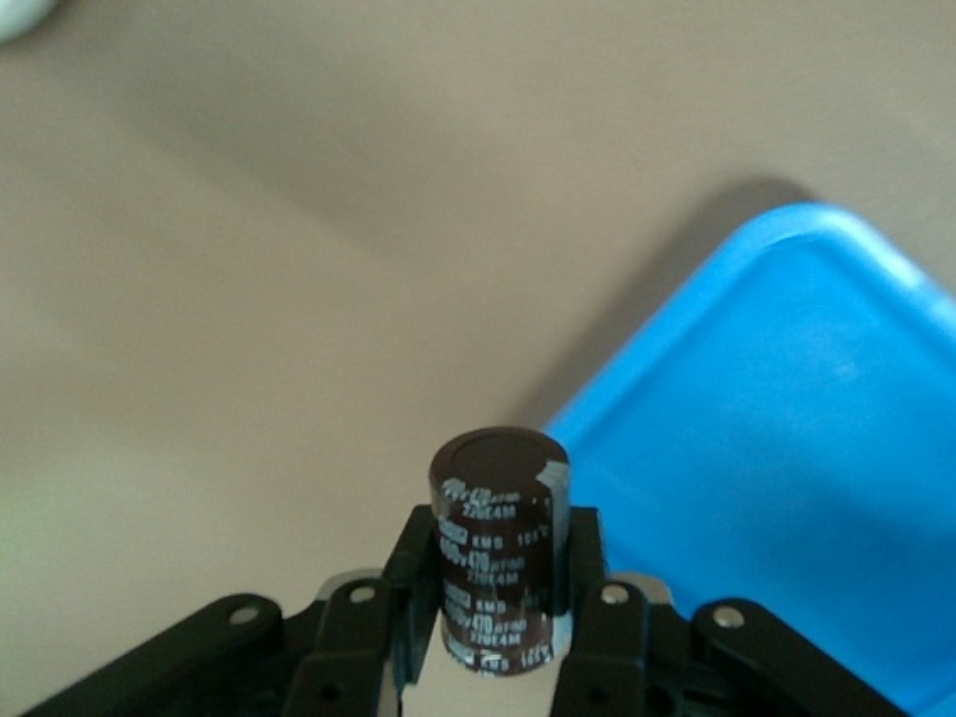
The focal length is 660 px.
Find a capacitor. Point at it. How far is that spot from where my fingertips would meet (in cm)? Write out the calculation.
Where the fingertips would meet: at (503, 566), depth ≈ 16.4 cm
Capacitor: at (496, 574), depth ≈ 12.9 cm
Ahead = object depth - fingertip depth = 12.9 - 16.4 = -3.5 cm
Right of the fingertips ≈ 0.1 cm
Down from the fingertips ≈ -1.2 cm
Straight-line distance = √(ahead² + right² + down²) = √((-3.5)² + 0.1² + (-1.2)²) = 3.7 cm
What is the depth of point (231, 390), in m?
0.38
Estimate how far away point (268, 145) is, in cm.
32.0
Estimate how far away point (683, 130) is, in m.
0.29
